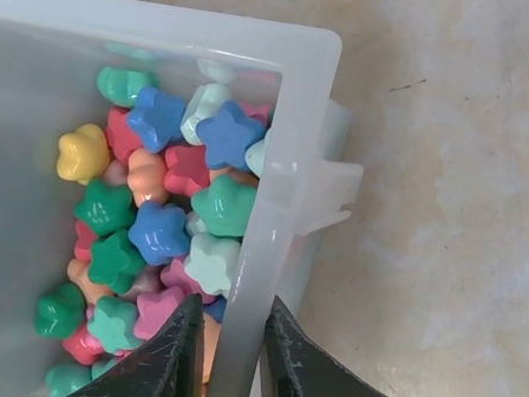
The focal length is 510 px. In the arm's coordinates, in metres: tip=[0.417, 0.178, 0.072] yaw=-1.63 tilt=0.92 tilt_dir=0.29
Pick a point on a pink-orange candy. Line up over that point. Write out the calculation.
Pink-orange candy: pixel (145, 180)
Going straight down, the gripper lands at: (294, 283)
Offset right in the picture ≈ -0.048 m
Offset up in the picture ≈ 0.039 m
Picture right, in the arm's axes = (cos(yaw), sin(yaw)) = (cos(-1.63), sin(-1.63)) = (-0.059, -0.998)
Picture up, in the arm's axes = (-sin(yaw), cos(yaw)) = (0.998, -0.059)
Move = offset right × picture right + offset up × picture up = -0.048 × (-0.059, -0.998) + 0.039 × (0.998, -0.059) = (0.042, 0.046) m
Goal = tip + move = (0.417, 0.178) + (0.042, 0.046) = (0.459, 0.224) m
Distance to move = √(0.042² + 0.046²) = 0.062 m
Lined up to begin with (within 0.02 m)? 0.062 ≥ 0.02, so no
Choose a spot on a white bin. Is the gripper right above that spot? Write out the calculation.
White bin: pixel (51, 50)
Going straight down, the gripper lands at: (294, 283)
Offset right in the picture ≈ -0.072 m
Offset up in the picture ≈ 0.084 m
Picture right, in the arm's axes = (cos(yaw), sin(yaw)) = (cos(-1.63), sin(-1.63)) = (-0.059, -0.998)
Picture up, in the arm's axes = (-sin(yaw), cos(yaw)) = (0.998, -0.059)
Move = offset right × picture right + offset up × picture up = -0.072 × (-0.059, -0.998) + 0.084 × (0.998, -0.059) = (0.088, 0.067) m
Goal = tip + move = (0.417, 0.178) + (0.088, 0.067) = (0.505, 0.245) m
Distance to move = √(0.088² + 0.067²) = 0.111 m
Lined up (within 0.02 m)? 0.111 ≥ 0.02, so no
